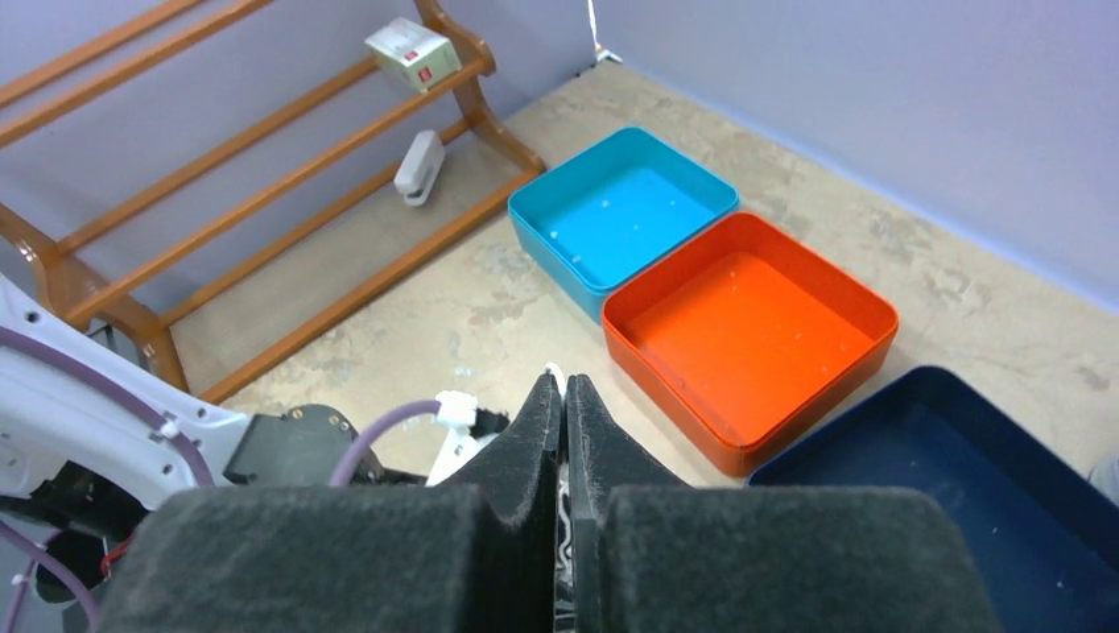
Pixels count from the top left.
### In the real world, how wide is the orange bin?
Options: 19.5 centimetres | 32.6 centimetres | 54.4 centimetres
19.5 centimetres

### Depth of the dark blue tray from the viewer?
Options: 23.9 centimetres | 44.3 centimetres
44.3 centimetres

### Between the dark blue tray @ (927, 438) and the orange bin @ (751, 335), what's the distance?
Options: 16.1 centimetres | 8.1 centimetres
16.1 centimetres

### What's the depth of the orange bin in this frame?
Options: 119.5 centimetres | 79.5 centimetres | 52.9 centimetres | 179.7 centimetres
52.9 centimetres

